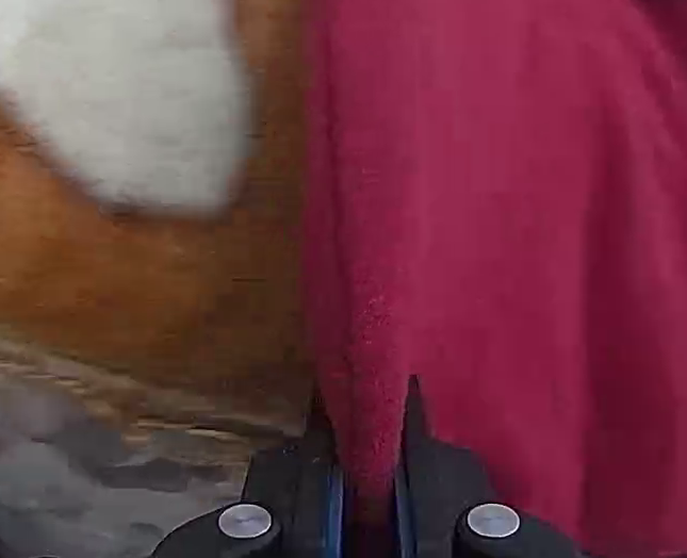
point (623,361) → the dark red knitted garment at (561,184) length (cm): 6.5
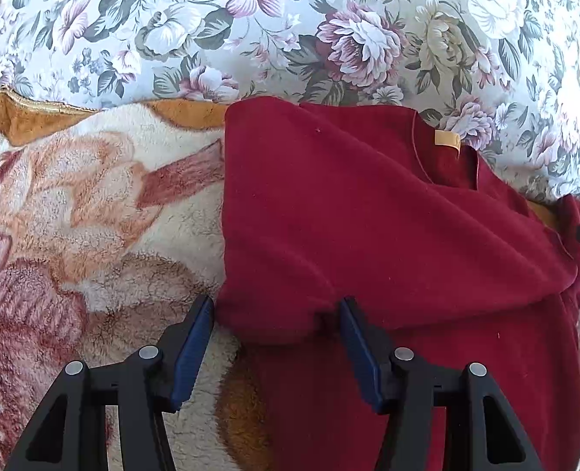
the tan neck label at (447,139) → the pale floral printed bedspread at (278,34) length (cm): 18.2
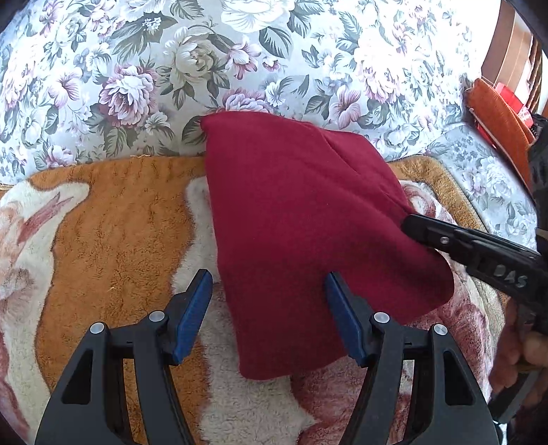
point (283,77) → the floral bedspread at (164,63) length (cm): 14.2
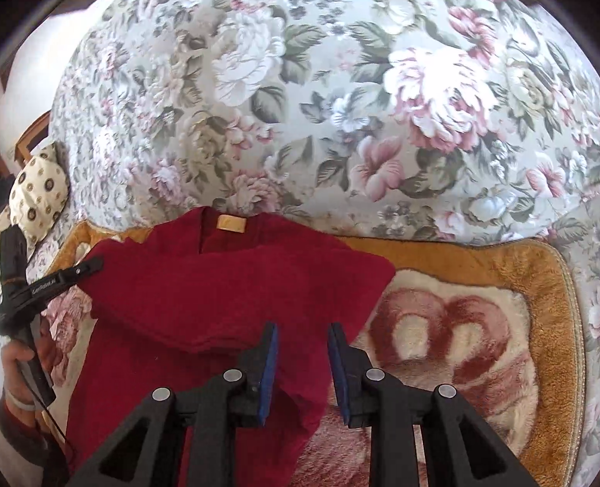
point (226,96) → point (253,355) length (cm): 24.3
